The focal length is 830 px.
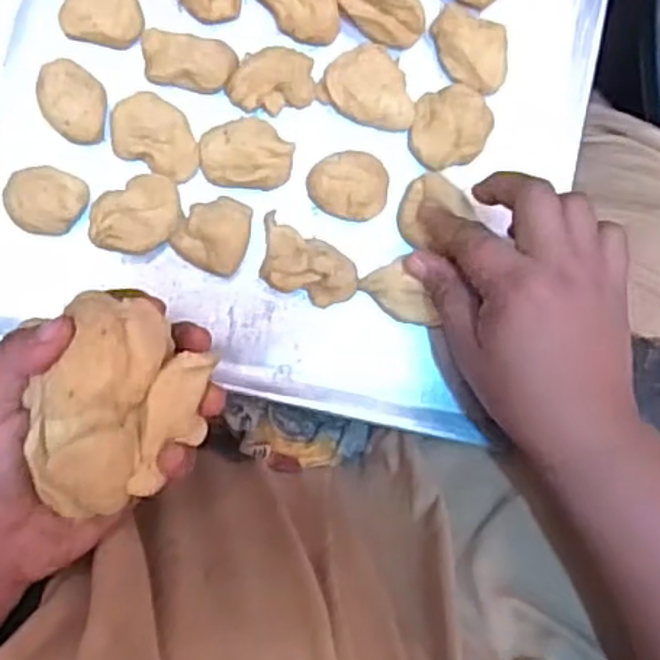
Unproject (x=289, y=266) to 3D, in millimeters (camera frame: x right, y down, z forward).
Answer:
(-22, -34, 429)

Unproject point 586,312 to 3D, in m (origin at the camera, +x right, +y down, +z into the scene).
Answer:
(0.116, -0.010, 0.388)

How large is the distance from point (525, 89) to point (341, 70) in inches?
4.08

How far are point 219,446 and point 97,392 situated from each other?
197 millimetres

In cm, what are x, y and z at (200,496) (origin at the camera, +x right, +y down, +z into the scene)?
(-7.2, 8.9, 46.5)

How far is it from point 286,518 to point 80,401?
151 millimetres

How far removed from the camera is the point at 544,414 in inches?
15.30

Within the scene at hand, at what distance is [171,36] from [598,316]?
0.254 m

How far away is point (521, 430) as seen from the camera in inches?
15.70

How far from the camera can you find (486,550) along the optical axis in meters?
0.441

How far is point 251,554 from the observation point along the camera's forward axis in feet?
1.324

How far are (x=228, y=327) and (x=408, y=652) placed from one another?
0.178 metres

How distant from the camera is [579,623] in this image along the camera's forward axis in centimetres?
43.6

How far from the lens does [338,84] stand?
43.1cm

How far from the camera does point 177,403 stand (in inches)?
13.55

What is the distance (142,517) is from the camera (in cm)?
44.1

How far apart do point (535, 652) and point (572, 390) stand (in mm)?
133

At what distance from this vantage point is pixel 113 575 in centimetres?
37.2
